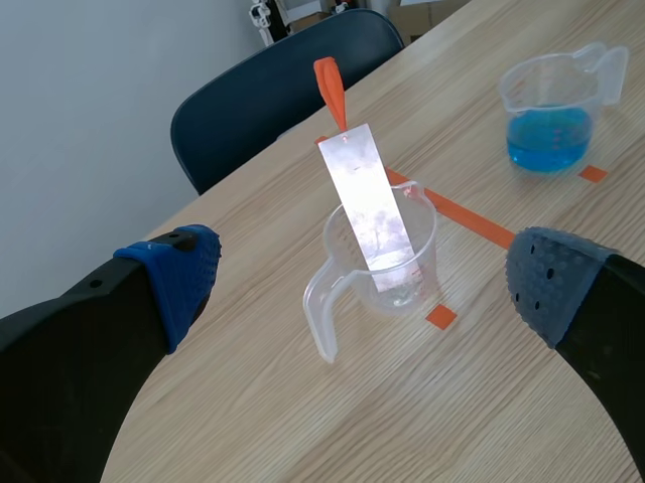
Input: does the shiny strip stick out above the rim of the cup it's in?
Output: Yes, it does
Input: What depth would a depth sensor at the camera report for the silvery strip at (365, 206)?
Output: 34.5 centimetres from the camera.
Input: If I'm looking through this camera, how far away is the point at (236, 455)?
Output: Estimated at 32.4 centimetres.
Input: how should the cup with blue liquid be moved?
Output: Keep it level and move it slowly so the liquid doesn't spill.
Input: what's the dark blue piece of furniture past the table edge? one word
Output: Chair
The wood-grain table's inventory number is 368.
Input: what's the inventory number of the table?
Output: It's 368
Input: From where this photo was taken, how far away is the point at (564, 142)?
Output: 37.1 centimetres from the camera.
